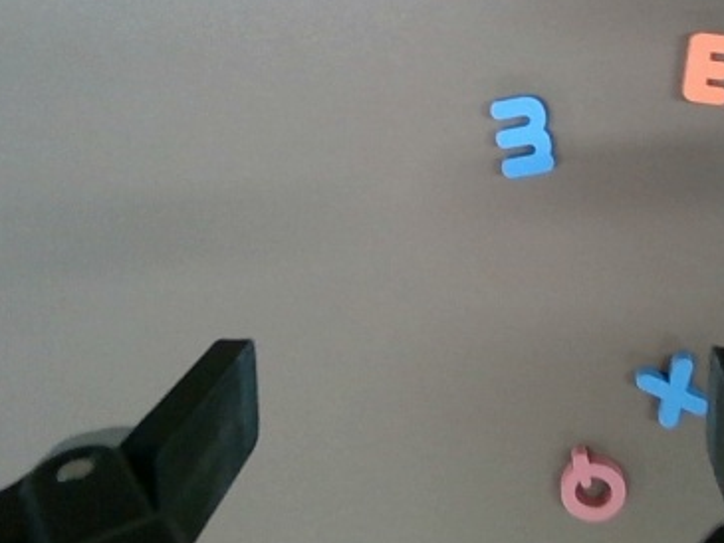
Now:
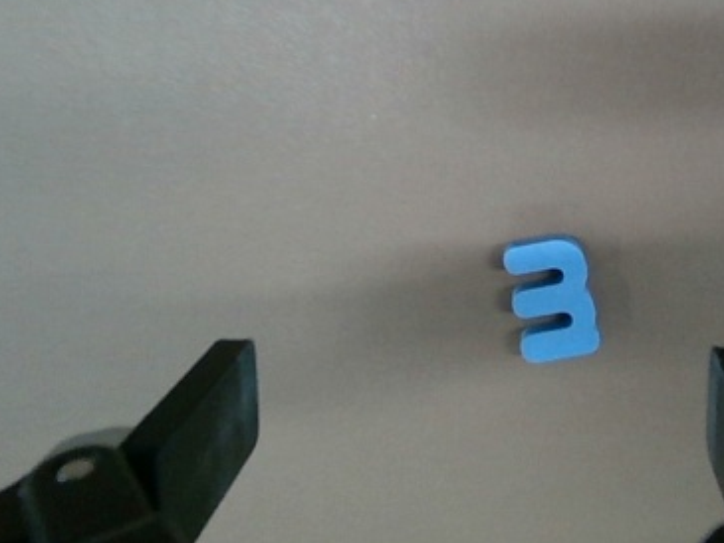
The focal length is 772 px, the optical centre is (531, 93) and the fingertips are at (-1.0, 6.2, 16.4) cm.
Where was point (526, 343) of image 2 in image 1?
[506, 165]
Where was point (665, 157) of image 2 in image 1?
[600, 43]
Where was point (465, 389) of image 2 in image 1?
[465, 197]
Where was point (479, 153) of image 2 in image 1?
[473, 40]
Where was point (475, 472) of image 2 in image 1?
[472, 252]
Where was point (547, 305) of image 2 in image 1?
[520, 140]
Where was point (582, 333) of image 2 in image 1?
[542, 158]
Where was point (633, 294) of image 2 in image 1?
[577, 133]
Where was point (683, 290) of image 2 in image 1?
[610, 131]
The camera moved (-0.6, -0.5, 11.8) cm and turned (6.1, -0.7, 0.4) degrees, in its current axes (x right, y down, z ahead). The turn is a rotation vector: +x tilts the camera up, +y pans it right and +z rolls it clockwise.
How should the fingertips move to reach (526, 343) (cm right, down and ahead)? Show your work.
In image 1: (506, 165)
Lens distortion: small
Corrected for the turn = (506, 165) rotated by (-6.1, 0.7, -0.4) degrees = (516, 249)
Parallax in y = 249 − 343 = -94 px
Pixels from centre = 249 − 93 = 156 px
Depth = (focal length × move down − pixels from centre × move ahead) ÷ parallax = (772 × (-0.5) − 156 × 11.8) ÷ (-94) = (-386 − 1840.8) ÷ (-94) = -2226.8 ÷ (-94) = 23.7 cm
Right of the camera = (x − centre x) × depth ÷ focal length = (526 − 531) × 23.7 ÷ 772 = -0.2 cm
Down from the camera = (y − centre y) × depth ÷ focal length = (343 − 93) × 23.7 ÷ 772 = 7.7 cm
From the fingertips = (right, down, depth) − fingertips = (-0.2, 7.7, 23.7) − (-1.0, 6.2, 16.4) = (0.8, 1.5, 7.3) cm
Between the fingers? no
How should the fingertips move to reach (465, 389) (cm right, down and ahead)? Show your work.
In image 1: (465, 197)
Lens distortion: small
Corrected for the turn = (465, 197) rotated by (-6.1, 0.7, -0.4) degrees = (474, 283)
Parallax in y = 283 − 389 = -106 px
Pixels from centre = 283 − 93 = 190 px
Depth = (focal length × move down − pixels from centre × move ahead) ÷ parallax = (772 × (-0.5) − 190 × 11.8) ÷ (-106) = (-386 − 2242) ÷ (-106) = -2628 ÷ (-106) = 24.8 cm
Right of the camera = (x − centre x) × depth ÷ focal length = (465 − 531) × 24.8 ÷ 772 = -2.1 cm
Down from the camera = (y − centre y) × depth ÷ focal length = (389 − 93) × 24.8 ÷ 772 = 9.5 cm
From the fingertips = (right, down, depth) − fingertips = (-2.1, 9.5, 24.8) − (-1.0, 6.2, 16.4) = (-1.1, 3.3, 8.4) cm
Between the fingers? no
